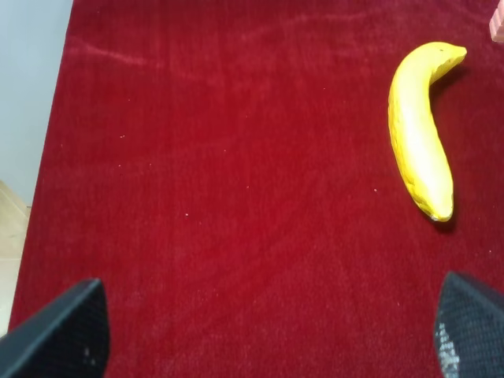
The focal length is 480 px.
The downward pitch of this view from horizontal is 62 deg.
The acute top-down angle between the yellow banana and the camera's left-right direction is 75 deg.
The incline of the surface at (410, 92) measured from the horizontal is 7 deg.
